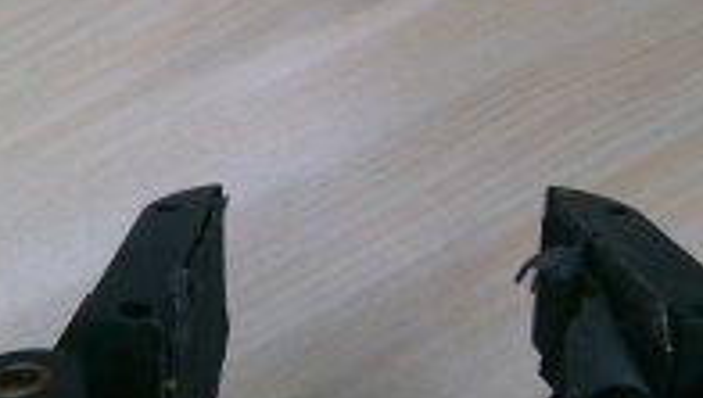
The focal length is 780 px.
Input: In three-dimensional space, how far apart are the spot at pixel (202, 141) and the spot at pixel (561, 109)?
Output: 7.5 cm
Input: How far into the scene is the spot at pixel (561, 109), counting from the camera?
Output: 16.6 cm
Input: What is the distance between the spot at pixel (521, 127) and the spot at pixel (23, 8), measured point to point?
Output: 10.9 cm
